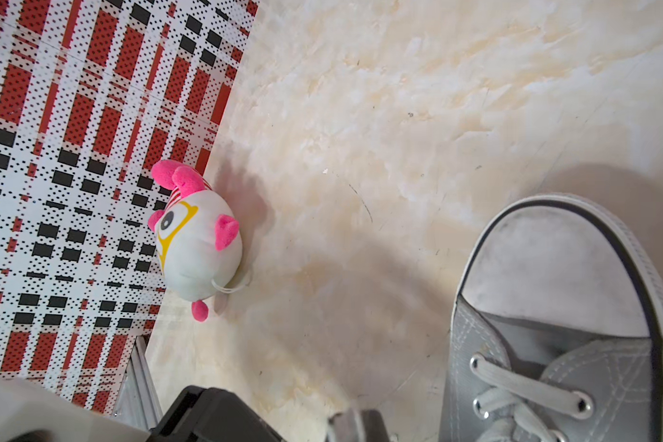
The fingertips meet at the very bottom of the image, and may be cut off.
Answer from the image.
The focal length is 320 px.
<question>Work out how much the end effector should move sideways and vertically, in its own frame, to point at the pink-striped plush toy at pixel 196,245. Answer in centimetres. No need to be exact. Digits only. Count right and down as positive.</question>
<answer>[-17, 6]</answer>
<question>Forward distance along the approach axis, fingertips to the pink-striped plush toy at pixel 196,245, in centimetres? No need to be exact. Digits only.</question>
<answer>25</answer>
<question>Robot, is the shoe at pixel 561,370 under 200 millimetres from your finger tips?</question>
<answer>Yes.</answer>
